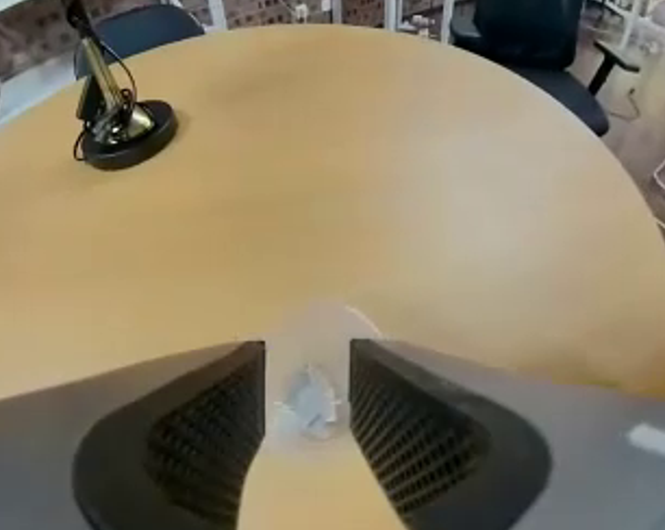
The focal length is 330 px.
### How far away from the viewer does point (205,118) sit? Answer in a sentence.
Point (205,118) is at a depth of 38.8 centimeters.

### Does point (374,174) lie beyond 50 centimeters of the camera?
No.

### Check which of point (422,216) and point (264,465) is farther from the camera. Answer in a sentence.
Of the two, point (422,216) and point (264,465), the farther is point (422,216).

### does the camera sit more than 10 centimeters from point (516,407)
No.

